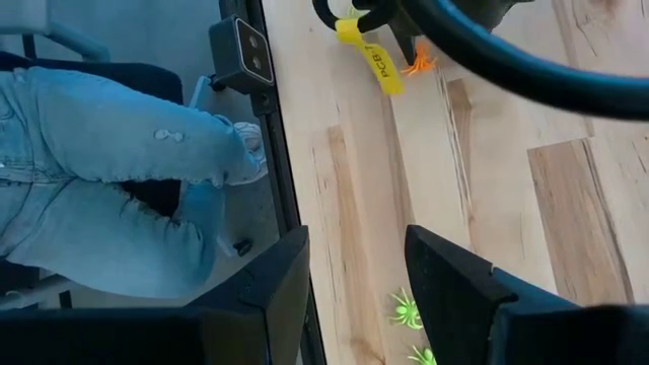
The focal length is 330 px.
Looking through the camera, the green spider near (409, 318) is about 26.0 centimeters away.
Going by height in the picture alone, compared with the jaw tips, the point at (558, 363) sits lower.
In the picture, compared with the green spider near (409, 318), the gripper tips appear higher.
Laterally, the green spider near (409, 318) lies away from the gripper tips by 5.1 centimeters to the right.
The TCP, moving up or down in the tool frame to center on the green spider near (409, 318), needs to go 13.7 centimeters down.
